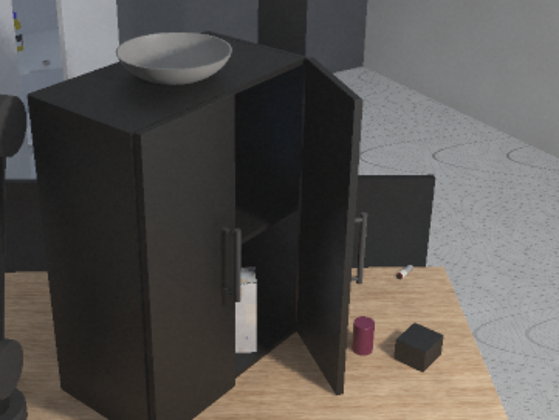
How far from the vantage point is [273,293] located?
1807 millimetres

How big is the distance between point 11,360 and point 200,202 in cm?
43.1

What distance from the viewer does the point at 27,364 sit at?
66.96 inches

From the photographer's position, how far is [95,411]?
62.74 inches

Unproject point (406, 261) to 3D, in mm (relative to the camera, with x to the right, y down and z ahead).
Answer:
(317, 128, 2261)

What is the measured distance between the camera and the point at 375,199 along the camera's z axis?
7.118 feet

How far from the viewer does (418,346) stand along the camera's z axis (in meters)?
1.705

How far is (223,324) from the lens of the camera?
156.4cm

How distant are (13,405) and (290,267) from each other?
1.873 ft

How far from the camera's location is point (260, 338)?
5.827 ft

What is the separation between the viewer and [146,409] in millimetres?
1486

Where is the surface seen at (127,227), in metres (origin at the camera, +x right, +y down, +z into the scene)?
(-0.227, 0.026, 1.329)

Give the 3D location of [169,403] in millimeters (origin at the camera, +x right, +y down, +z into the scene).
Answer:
(-185, 325, 1506)

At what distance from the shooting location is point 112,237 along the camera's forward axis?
1.364 m
